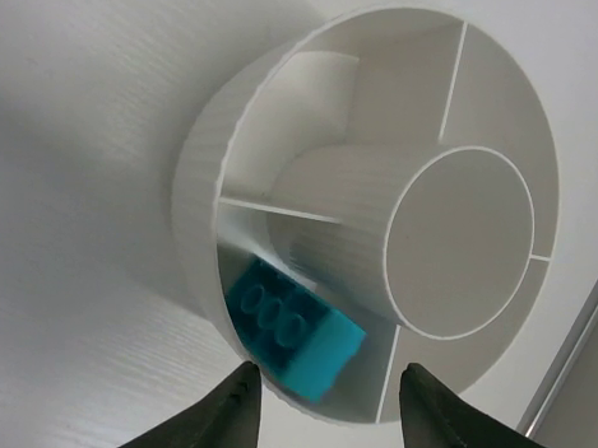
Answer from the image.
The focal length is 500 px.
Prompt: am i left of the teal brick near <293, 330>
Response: No

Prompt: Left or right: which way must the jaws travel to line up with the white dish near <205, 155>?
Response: Left

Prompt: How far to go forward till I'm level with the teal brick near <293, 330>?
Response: 3.6 cm

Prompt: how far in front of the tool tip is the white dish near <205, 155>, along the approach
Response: 5.8 cm

